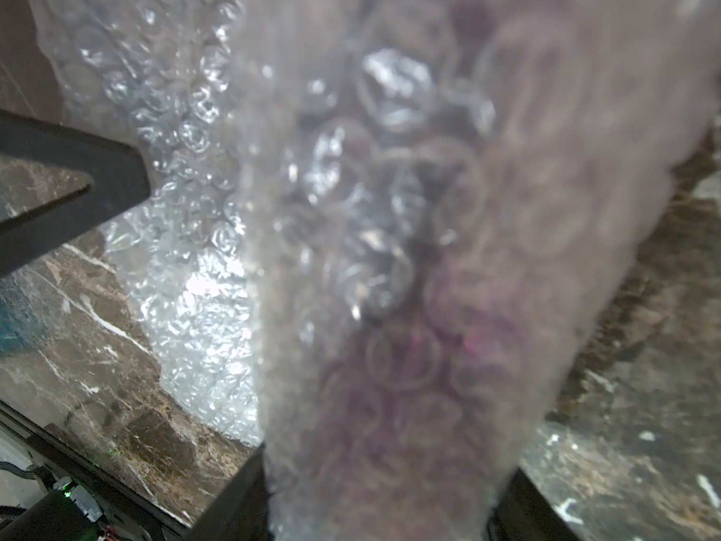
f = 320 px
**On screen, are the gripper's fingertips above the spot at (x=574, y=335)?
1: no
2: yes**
1

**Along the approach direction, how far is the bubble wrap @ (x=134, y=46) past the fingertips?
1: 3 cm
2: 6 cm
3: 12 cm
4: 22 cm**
2

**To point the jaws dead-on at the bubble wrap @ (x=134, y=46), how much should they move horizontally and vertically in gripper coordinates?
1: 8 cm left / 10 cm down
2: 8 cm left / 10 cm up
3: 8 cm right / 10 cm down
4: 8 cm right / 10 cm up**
2

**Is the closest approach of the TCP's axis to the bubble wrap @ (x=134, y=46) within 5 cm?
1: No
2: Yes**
1

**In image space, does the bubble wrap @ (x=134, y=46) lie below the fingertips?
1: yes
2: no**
2

